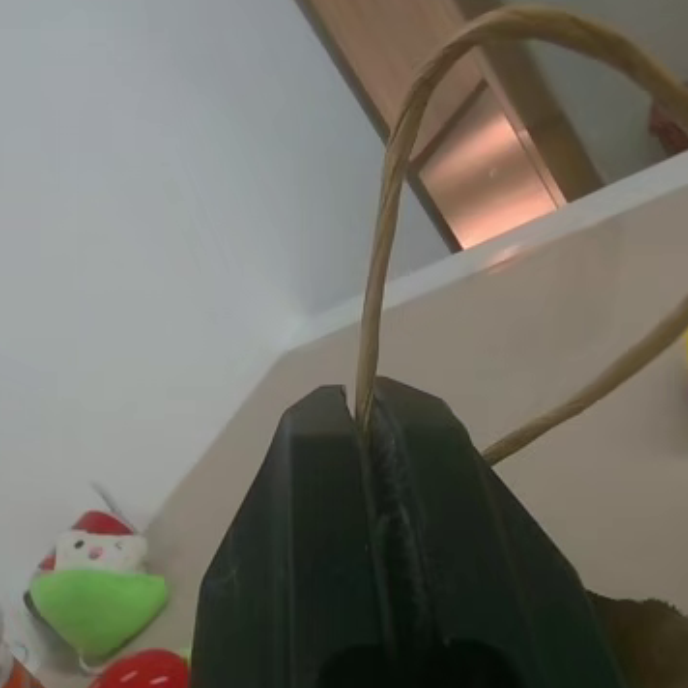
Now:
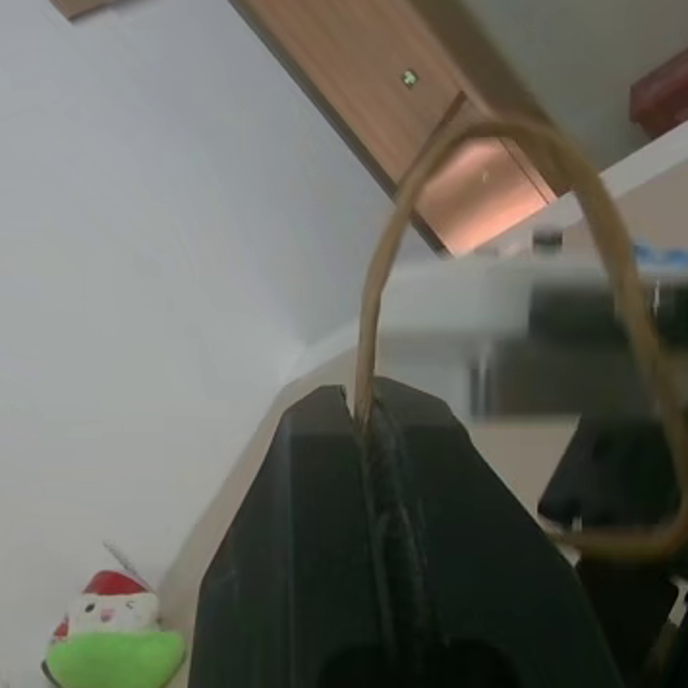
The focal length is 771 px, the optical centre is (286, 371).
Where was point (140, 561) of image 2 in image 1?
[127, 505]
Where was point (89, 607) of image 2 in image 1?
[78, 544]
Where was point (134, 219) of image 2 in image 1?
[154, 168]
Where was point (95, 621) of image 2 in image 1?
[83, 558]
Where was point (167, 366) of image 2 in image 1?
[171, 318]
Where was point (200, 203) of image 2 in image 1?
[220, 161]
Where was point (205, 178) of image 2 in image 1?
[228, 137]
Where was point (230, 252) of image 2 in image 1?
[245, 213]
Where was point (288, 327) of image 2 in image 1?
[293, 295]
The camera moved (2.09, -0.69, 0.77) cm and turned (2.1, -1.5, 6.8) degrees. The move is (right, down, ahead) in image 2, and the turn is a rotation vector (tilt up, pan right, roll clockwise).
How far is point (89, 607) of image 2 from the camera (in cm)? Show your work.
Match in image 1: (78, 544)
Lens distortion: small
Corrected for the turn = (78, 544) rotated by (-2.1, 1.5, -6.8) degrees = (121, 595)
Parallax in x = 121 - 89 = 32 px
Pixels from centre = 121 - 286 = -165 px
Depth = (focal length · move right - pixels from centre · move ahead) / parallax = (771 · 2.09 - (-165) · 0.77) / 32 = (1611.39 - (-127.05)) / 32 = 1738.44 / 32 = 54.3 cm
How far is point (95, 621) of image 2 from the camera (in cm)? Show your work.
Match in image 1: (83, 558)
Lens distortion: small
Corrected for the turn = (83, 558) rotated by (-2.1, 1.5, -6.8) degrees = (128, 609)
Parallax in x = 128 - 95 = 33 px
Pixels from centre = 128 - 286 = -158 px
Depth = (focal length · move right - pixels from centre · move ahead) / parallax = (771 · 2.09 - (-158) · 0.77) / 33 = (1611.39 - (-121.66)) / 33 = 1733.05 / 33 = 52.5 cm
